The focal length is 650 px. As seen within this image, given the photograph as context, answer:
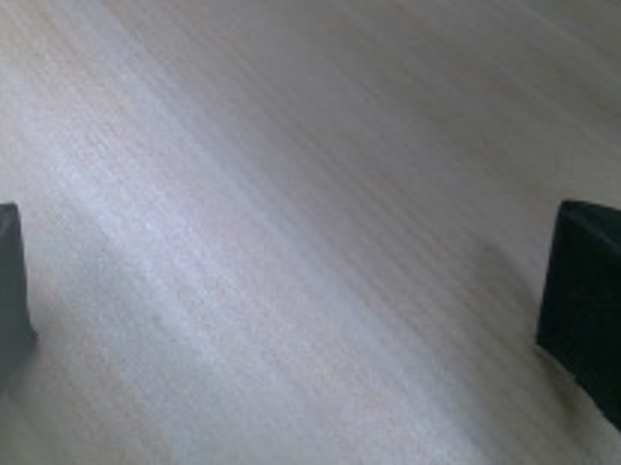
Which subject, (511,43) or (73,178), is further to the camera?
(511,43)

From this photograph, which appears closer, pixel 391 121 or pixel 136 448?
pixel 136 448

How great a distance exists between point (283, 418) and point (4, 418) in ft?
0.137

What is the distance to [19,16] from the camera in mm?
128

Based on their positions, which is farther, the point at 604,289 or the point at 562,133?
the point at 562,133

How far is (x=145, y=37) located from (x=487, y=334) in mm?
85

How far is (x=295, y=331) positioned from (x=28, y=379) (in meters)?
0.042

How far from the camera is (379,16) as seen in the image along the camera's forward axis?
0.442ft

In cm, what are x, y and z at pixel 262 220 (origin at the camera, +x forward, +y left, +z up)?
(11.2, 0.9, 0.2)

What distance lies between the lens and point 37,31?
4.96 inches

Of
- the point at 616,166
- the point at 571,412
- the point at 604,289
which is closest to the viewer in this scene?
the point at 604,289

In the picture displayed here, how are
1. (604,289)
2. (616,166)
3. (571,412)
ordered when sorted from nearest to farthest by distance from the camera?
(604,289)
(571,412)
(616,166)

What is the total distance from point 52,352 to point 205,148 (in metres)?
0.044

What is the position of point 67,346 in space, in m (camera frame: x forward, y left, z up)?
(0.099, 0.038, -0.018)

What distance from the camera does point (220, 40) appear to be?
129mm

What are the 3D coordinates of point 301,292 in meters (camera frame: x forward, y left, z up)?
(0.107, 0.002, -0.010)

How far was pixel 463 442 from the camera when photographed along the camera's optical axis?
0.326ft

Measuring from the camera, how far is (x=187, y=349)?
0.101m

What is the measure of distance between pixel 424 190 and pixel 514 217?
16mm

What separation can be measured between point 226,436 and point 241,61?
0.071 m

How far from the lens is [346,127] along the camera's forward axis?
0.122 meters

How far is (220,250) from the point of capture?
0.358 ft

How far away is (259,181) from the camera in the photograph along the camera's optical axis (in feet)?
0.379
